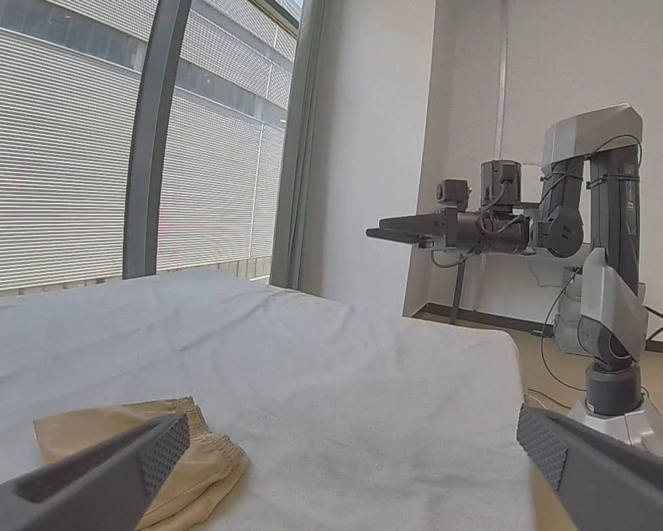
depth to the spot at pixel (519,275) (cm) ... 251
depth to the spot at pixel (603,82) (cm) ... 206
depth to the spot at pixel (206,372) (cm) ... 73
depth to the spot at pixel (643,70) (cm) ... 189
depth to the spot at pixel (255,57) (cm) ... 192
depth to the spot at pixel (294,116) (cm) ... 209
